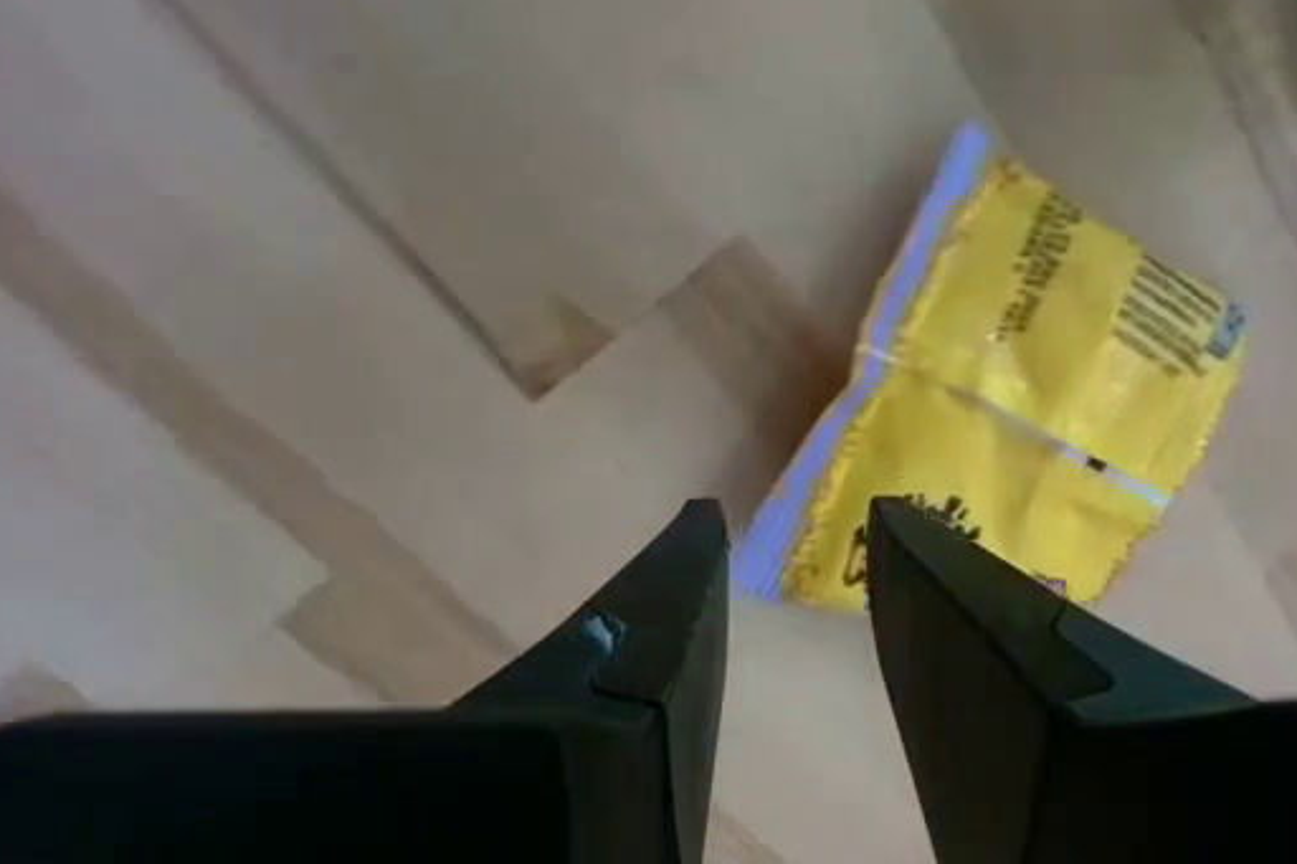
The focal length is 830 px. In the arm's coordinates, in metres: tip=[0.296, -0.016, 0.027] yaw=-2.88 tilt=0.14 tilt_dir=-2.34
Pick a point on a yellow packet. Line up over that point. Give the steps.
Yellow packet: pixel (1027, 391)
Where the gripper would land: (783, 475)
Offset right in the image ≈ 0.041 m
Offset up in the image ≈ 0.012 m
Image right, in the arm's axes = (cos(yaw), sin(yaw)) = (cos(-2.88), sin(-2.88)) = (-0.966, -0.259)
Image up, in the arm's axes = (-sin(yaw), cos(yaw)) = (0.259, -0.966)
Move = offset right * image right + offset up * image up = 0.041 * (-0.966, -0.259) + 0.012 * (0.259, -0.966) = (-0.036, -0.022) m
Goal = tip + move = (0.296, -0.016) + (-0.036, -0.022) = (0.260, -0.038) m
Distance to move = sqrt((-0.036)^2 + (-0.022)^2) = 0.042 m
Lined up already (within 0.02 m)? 0.042 >= 0.02, so no
